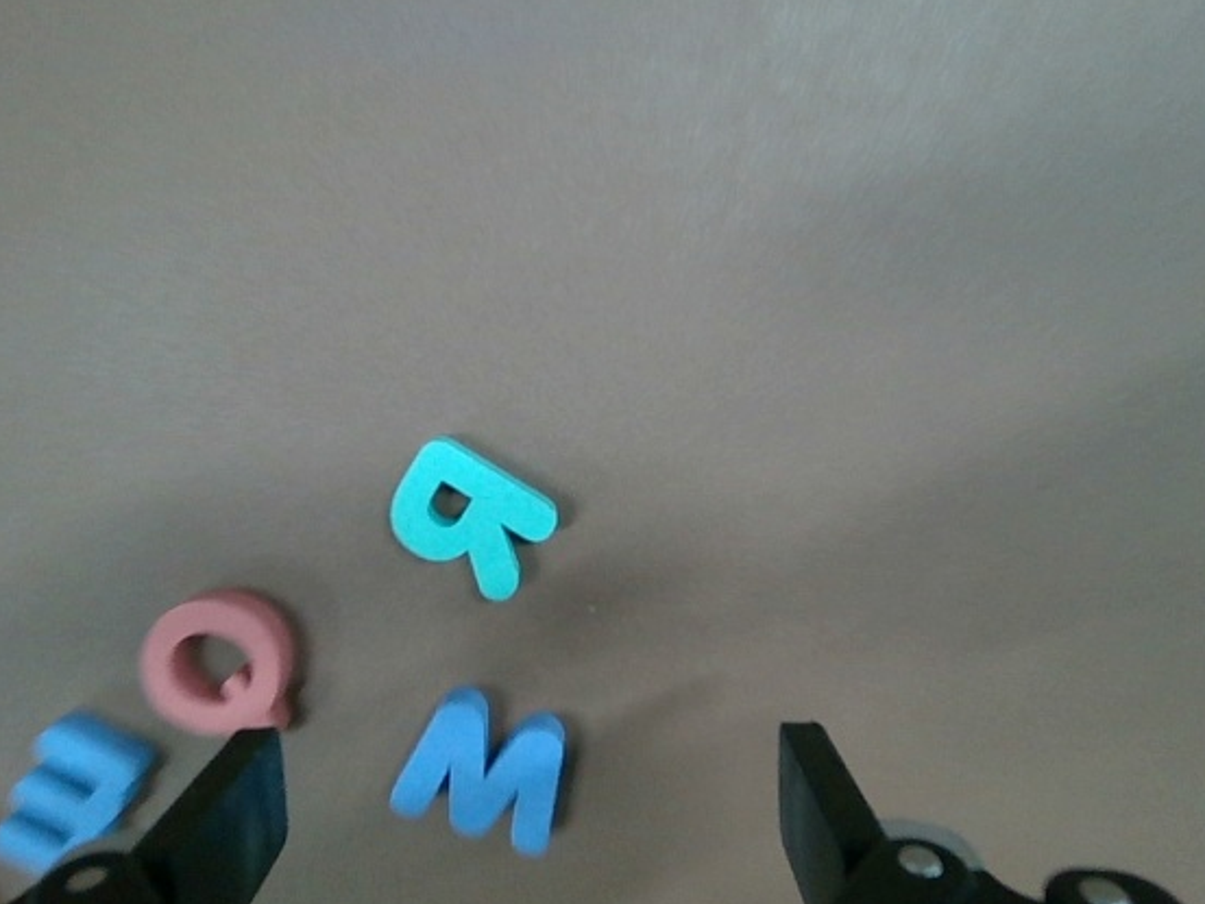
If the red round uppercase letter @ 251,698 were slid straight toward the blue m-like letter @ 449,752, would it move left or right across the image?
Answer: right
Should a gripper that must stay clear of the red round uppercase letter @ 251,698 avoid moving left from the blue m-like letter @ 449,752, as seen by the camera?
Answer: yes
